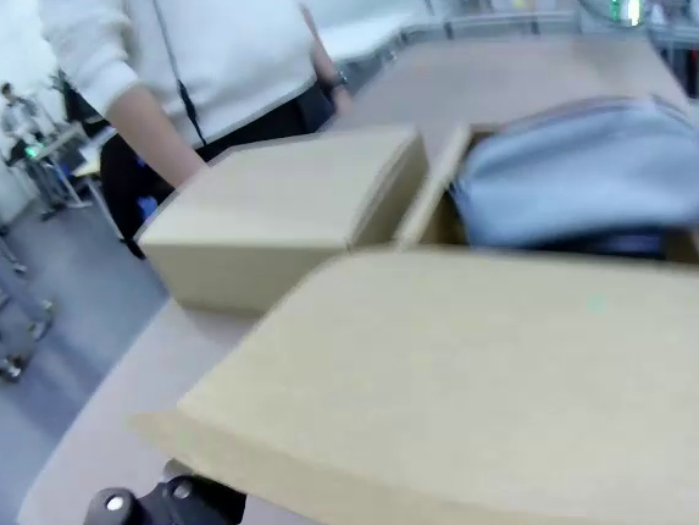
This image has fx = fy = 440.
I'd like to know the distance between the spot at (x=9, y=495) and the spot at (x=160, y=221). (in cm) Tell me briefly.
My estimate is 203.5 centimetres.
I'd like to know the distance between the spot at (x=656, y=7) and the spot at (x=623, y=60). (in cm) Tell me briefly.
My estimate is 110.0 centimetres.
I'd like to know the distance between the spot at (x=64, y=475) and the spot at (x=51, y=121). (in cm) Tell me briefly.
My estimate is 534.5 centimetres.
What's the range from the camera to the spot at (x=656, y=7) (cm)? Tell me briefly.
The spot at (x=656, y=7) sits about 124.1 centimetres away.
